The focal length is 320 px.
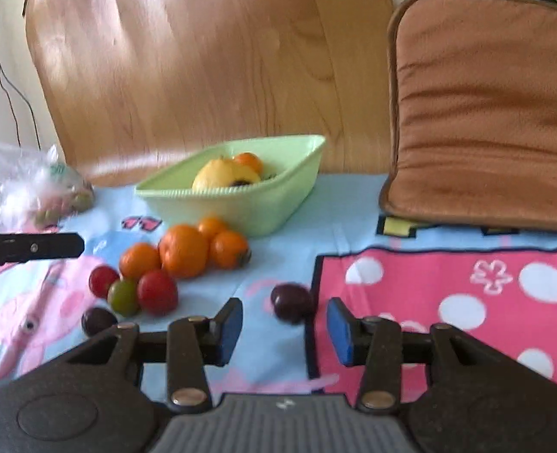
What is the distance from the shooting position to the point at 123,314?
20.4cm

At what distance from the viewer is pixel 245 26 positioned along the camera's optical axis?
1.167 feet

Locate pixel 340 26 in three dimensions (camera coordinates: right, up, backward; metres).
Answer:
(0.072, 0.236, -0.322)

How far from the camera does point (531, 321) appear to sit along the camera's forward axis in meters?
0.130

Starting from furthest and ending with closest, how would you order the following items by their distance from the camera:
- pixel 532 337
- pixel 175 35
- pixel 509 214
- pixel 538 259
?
pixel 175 35, pixel 509 214, pixel 538 259, pixel 532 337

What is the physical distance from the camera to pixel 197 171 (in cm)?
39.1

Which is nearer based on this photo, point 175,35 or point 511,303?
point 511,303

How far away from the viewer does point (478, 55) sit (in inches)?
10.48

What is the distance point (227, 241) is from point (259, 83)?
0.267 meters

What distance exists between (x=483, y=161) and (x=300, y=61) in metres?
0.252

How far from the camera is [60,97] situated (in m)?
0.560

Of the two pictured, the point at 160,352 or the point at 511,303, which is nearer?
the point at 160,352

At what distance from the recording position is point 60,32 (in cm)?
45.6

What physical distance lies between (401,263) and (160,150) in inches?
18.65

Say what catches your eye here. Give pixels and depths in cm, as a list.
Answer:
- wooden board (205,52): 39.8 cm
- plastic bag (29,181): 42.4 cm
- brown cushion (510,117): 28.4 cm
- pale green bowl (248,207): 25.3 cm
- dark plum (291,303): 17.4 cm
- yellow fruit (222,175): 27.7 cm

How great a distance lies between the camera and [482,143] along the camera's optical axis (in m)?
0.309

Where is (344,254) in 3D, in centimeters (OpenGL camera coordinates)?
(4.8, -2.0, -23.0)

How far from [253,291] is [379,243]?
9.8cm
